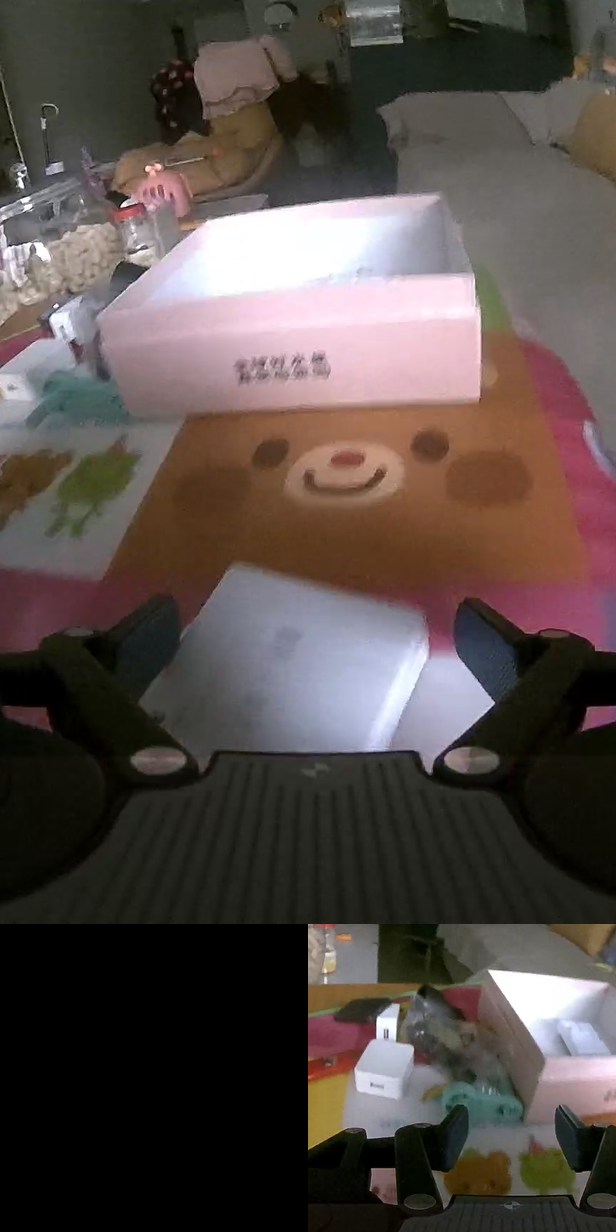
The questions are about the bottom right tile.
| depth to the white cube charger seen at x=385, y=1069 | 26.4 cm |
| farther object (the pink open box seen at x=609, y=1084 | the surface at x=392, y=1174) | the pink open box seen at x=609, y=1084 |
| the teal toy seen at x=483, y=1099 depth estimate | 25.3 cm |
